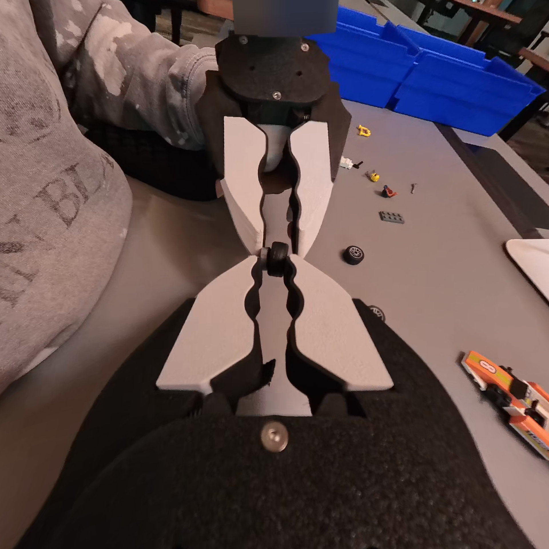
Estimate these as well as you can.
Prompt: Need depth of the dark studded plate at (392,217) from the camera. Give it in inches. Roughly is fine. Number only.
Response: 12

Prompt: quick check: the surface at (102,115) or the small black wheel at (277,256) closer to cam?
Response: small black wheel at (277,256)

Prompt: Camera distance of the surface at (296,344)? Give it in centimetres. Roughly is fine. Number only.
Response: 7

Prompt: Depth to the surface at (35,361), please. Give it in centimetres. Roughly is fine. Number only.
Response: 14

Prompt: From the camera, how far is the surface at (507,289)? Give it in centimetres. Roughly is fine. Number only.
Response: 28

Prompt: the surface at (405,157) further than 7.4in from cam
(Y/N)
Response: Y

